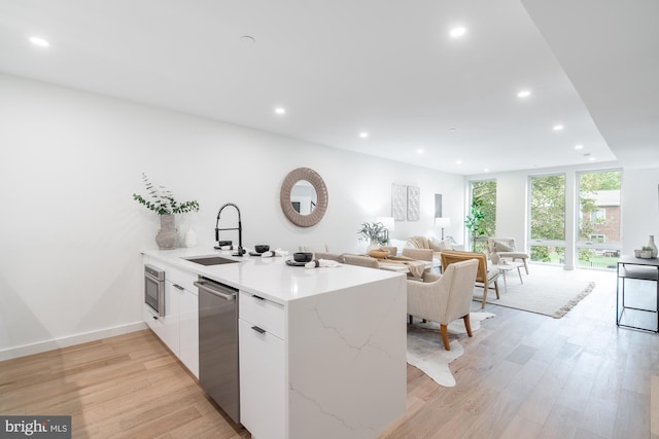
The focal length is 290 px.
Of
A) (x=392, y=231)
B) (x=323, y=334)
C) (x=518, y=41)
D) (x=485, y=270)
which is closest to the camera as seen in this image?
(x=323, y=334)

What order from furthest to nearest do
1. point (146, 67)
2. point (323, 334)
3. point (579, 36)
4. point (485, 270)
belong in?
point (485, 270) > point (146, 67) > point (579, 36) > point (323, 334)

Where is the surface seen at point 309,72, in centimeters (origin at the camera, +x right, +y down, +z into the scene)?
(-19, -136, 273)

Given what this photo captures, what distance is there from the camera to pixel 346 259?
3.21m

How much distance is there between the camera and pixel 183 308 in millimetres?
2311

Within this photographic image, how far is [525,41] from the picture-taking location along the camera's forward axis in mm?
2197

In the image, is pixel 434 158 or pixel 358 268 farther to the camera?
pixel 434 158

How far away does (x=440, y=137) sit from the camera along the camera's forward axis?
4.89 metres

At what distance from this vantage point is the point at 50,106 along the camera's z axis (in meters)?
2.92

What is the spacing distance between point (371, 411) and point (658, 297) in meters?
4.04

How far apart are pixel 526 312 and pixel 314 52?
4.27m

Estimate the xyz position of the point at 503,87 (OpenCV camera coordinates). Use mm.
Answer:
(1761, -1338, 2994)

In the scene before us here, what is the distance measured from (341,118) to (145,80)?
2.26 metres

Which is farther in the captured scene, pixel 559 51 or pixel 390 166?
pixel 390 166

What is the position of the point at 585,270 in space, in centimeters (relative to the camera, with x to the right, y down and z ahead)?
(628, 126, 723)

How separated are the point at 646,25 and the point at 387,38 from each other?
146 centimetres

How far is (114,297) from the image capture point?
128 inches

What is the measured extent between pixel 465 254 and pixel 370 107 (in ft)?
7.59

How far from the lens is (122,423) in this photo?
1.88 m

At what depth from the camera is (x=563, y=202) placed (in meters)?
7.62

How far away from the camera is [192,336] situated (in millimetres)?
2172

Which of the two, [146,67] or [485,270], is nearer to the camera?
[146,67]

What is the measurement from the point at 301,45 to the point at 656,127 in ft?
13.8
